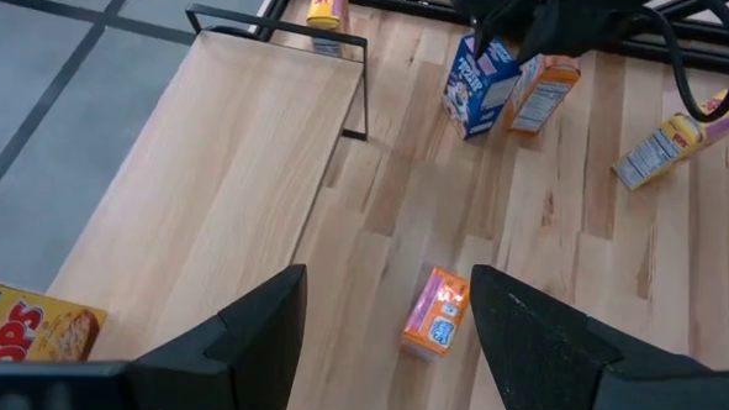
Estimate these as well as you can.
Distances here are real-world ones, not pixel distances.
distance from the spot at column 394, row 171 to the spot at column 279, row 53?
20.9 cm.
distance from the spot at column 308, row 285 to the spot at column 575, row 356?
44.2 cm.
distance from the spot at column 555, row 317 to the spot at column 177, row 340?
6.7 cm.
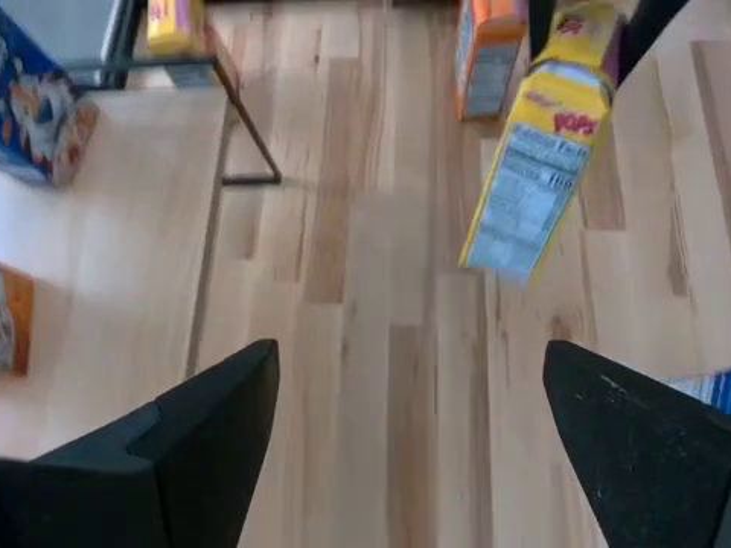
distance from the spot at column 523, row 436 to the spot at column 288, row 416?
20.4 cm.
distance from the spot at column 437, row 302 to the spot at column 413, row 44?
30.1 cm.
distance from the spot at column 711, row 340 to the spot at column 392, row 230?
29.9 cm.
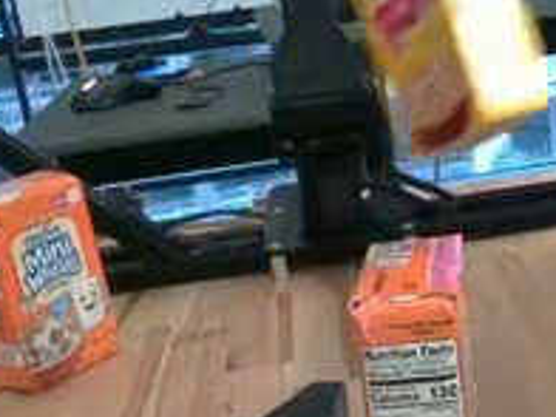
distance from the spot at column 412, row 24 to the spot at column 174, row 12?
210.6 cm.
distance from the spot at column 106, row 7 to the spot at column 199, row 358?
203.1 cm.
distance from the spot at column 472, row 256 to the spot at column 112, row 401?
29.9 cm.
